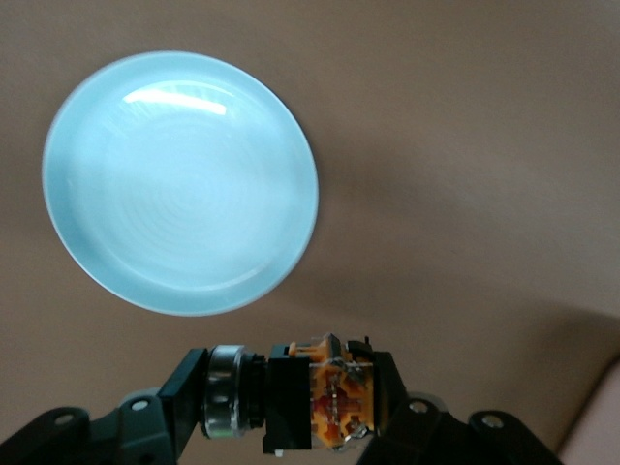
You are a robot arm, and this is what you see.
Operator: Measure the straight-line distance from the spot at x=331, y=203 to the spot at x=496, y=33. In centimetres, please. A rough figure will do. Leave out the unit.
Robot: 17
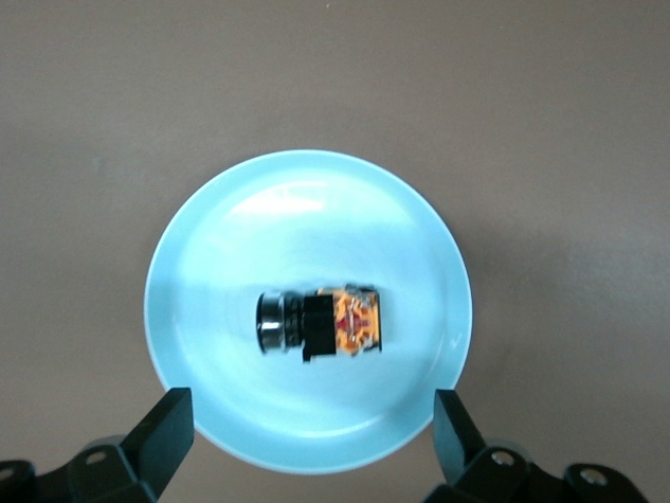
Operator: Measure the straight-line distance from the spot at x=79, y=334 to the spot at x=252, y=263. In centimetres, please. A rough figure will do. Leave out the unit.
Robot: 12
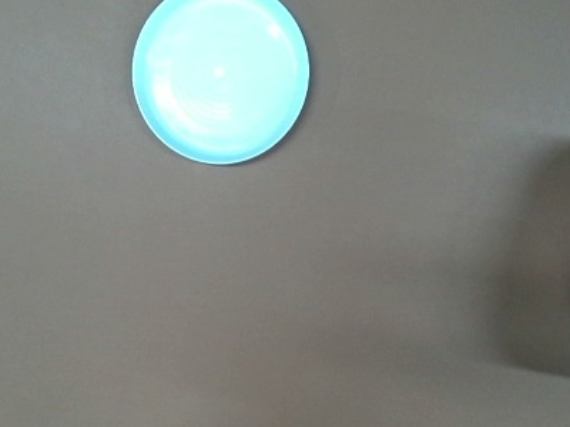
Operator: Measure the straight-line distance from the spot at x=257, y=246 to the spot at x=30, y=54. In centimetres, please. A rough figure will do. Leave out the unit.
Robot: 32
